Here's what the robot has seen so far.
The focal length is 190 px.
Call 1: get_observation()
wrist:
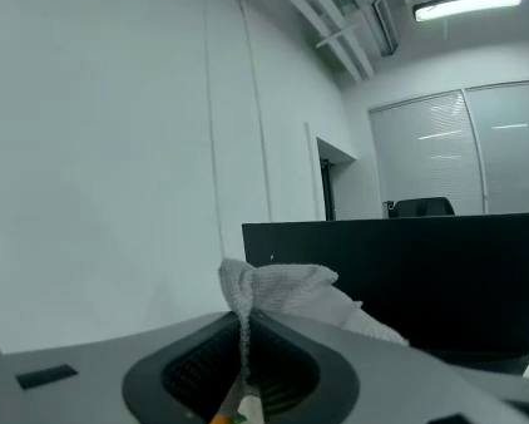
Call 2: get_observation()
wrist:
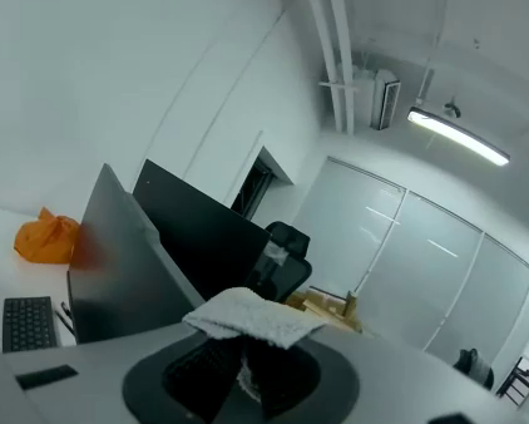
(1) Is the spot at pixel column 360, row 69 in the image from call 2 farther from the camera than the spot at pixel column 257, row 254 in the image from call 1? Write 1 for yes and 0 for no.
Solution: 1
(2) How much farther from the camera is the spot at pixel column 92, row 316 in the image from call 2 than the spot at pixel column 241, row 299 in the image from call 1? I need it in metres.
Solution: 0.094 meters.
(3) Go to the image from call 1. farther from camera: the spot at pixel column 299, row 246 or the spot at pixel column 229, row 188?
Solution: The spot at pixel column 229, row 188.
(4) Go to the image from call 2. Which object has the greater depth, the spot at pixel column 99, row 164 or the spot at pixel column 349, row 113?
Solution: The spot at pixel column 349, row 113.
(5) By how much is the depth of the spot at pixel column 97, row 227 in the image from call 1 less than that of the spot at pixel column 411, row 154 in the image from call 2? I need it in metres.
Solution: 1.843 meters.
